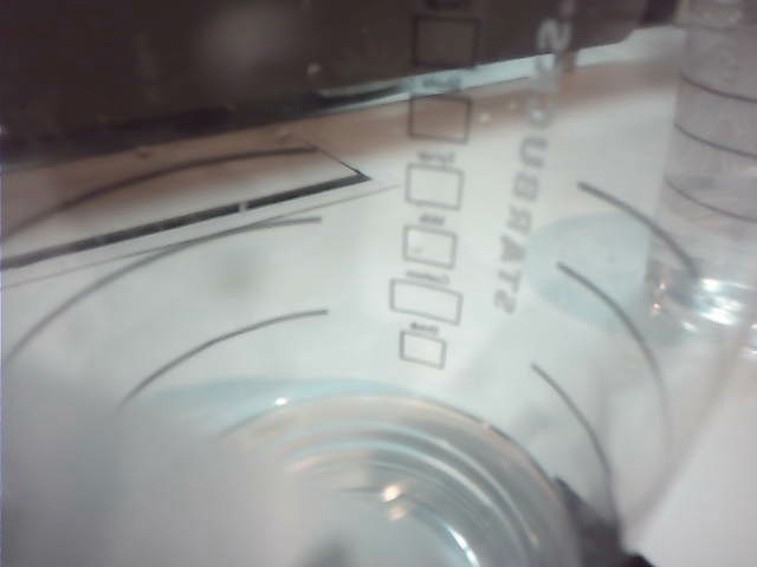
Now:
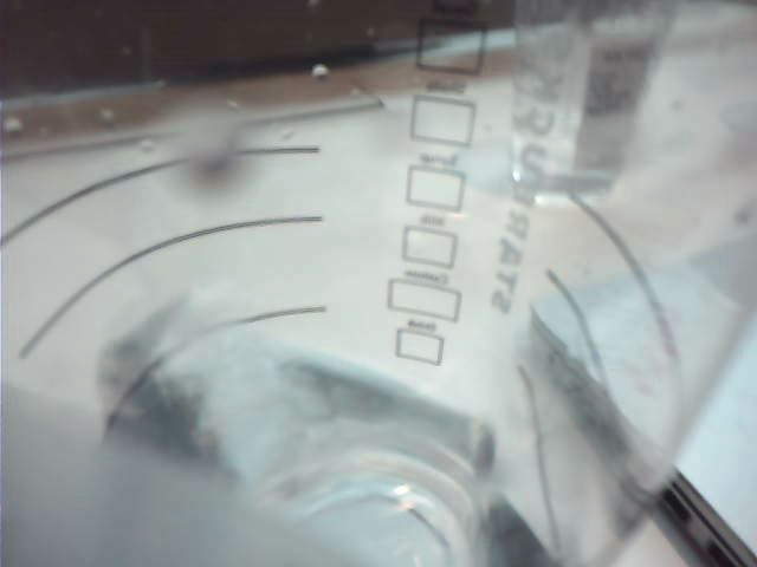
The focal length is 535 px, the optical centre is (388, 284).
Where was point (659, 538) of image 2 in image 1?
out of view
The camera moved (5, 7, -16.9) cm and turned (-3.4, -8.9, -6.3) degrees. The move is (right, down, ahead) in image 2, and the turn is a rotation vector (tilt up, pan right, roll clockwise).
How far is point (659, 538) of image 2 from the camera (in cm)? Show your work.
In image 1: out of view, so can't triangulate
Depth by eye ≈ 15.7 cm
